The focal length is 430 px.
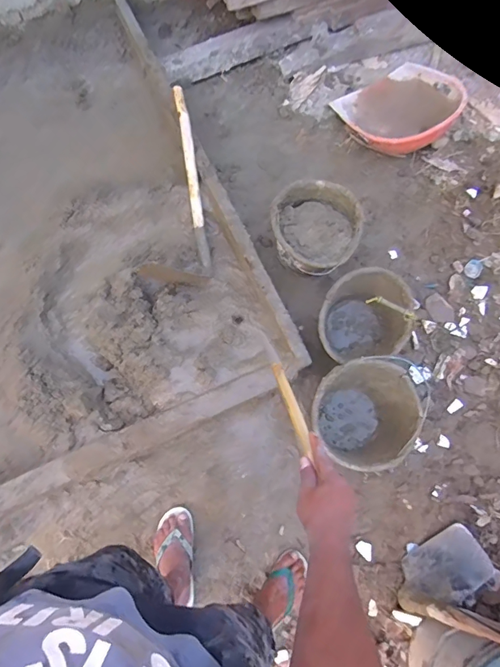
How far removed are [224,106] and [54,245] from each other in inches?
34.62

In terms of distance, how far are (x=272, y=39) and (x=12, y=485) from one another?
6.225 feet

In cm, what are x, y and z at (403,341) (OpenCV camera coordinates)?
(42.7, 2.1, 119.6)

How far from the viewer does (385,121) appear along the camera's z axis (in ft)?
5.50

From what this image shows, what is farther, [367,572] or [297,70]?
[297,70]

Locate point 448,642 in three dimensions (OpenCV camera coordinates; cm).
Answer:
(45.3, 70.7, 98.6)

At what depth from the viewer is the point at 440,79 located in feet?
5.62

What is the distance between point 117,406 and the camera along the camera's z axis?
4.280 ft

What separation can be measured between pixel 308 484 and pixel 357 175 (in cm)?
132.1

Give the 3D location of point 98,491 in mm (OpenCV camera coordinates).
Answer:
(-446, 466, 1273)

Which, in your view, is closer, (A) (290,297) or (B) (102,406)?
(B) (102,406)

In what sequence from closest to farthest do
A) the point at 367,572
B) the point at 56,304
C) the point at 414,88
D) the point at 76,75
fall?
the point at 367,572 < the point at 56,304 < the point at 414,88 < the point at 76,75

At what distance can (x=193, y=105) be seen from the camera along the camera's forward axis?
68.04 inches

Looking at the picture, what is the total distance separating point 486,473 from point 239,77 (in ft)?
5.72

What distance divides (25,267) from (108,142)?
0.65 metres

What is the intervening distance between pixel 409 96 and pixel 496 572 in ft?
5.28

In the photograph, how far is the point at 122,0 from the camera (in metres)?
1.82

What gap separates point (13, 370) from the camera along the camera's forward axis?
1.38 metres

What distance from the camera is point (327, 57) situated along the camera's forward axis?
1748mm

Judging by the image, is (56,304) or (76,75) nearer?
(56,304)

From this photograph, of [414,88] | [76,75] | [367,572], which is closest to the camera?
[367,572]

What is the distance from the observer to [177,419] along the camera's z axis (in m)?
1.23

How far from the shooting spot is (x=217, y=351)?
4.299 ft
